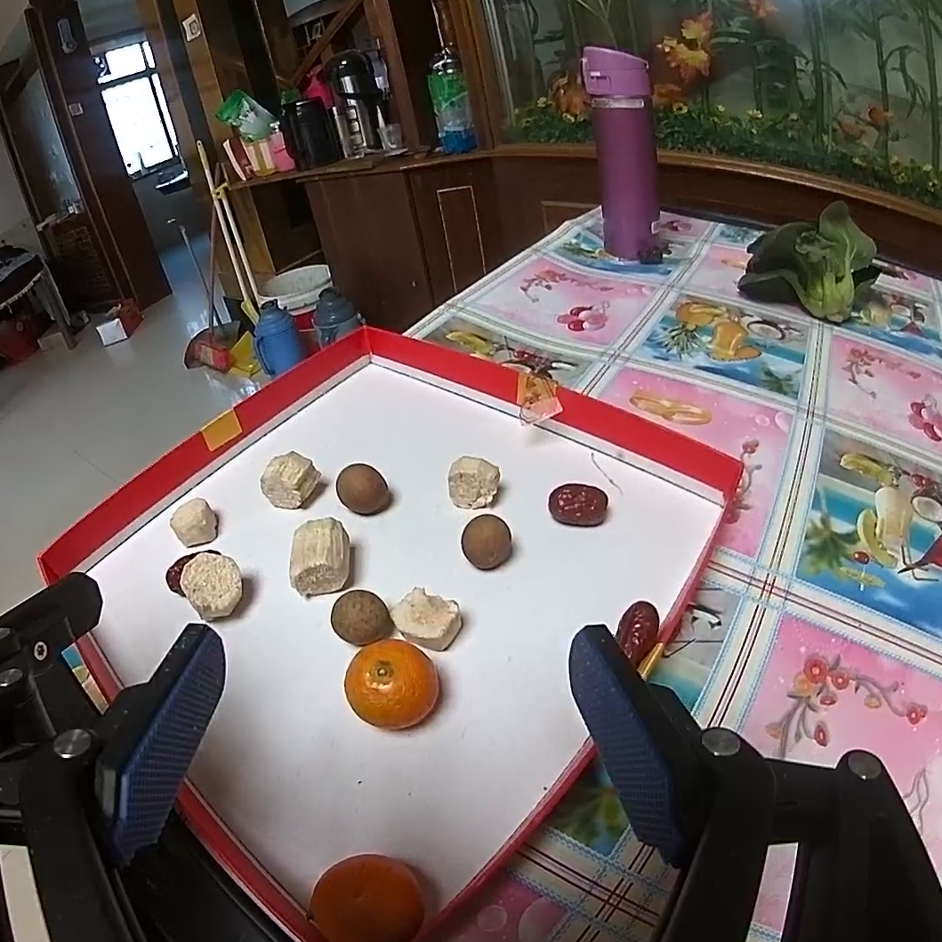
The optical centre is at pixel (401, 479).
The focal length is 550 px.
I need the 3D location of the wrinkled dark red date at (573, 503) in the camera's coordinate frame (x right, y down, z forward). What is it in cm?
7.9, 0.8, 23.6
